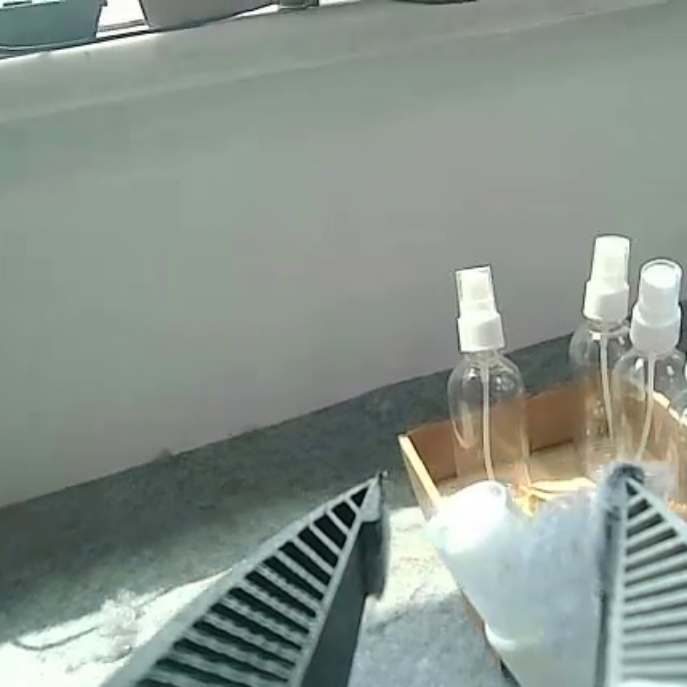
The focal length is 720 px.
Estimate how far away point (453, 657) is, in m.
0.341
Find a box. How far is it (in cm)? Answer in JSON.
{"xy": [428, 447], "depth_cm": 44.4}
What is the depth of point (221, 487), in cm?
48.5
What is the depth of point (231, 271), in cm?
48.6
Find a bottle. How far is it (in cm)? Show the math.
Pixel: (598, 345)
Endpoints: (584, 474), (610, 236)
Span in pixels = √((610 − 584)² + (474 − 236)²) = 239 px
Actual span ≈ 14.2 cm
Distance = focal length × actual span / span in pixels = 720 × 14.2 / 239 = 42.8 cm
